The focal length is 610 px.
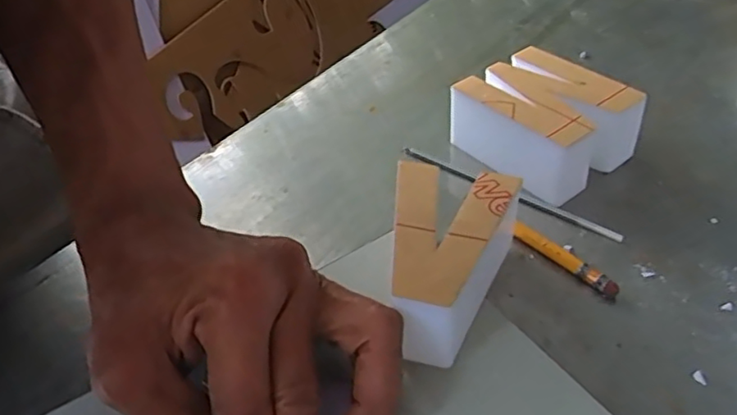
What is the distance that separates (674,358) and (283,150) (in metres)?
0.25

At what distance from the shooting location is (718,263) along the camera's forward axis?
293mm

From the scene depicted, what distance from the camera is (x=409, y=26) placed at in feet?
1.61

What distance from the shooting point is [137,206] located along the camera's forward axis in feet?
0.86

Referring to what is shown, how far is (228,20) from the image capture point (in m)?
1.17

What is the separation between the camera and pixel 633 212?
0.33 meters

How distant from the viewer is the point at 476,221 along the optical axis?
10.30 inches

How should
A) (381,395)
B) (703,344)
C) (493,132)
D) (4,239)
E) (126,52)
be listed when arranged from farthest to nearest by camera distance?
(4,239) → (493,132) → (126,52) → (703,344) → (381,395)

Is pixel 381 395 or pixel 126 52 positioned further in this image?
pixel 126 52

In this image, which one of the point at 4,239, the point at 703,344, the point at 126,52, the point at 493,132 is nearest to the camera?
the point at 703,344

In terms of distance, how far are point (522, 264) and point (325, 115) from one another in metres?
0.18

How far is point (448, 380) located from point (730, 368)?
0.12 metres

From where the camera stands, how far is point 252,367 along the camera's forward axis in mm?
212

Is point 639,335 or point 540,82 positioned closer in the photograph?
point 639,335

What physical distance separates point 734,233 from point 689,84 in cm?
15.2

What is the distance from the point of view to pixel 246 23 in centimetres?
120.6

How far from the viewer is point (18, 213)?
1.377 feet

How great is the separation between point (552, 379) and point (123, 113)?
21.9 centimetres

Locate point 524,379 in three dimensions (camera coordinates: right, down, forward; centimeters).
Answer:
(6.3, 6.9, 25.0)

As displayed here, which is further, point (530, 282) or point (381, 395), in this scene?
point (530, 282)

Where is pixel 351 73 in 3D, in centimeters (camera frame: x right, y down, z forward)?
(-1.3, -10.0, 44.8)

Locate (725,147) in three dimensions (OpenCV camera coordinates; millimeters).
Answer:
(217, -37, 364)

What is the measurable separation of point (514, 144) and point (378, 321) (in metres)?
0.14
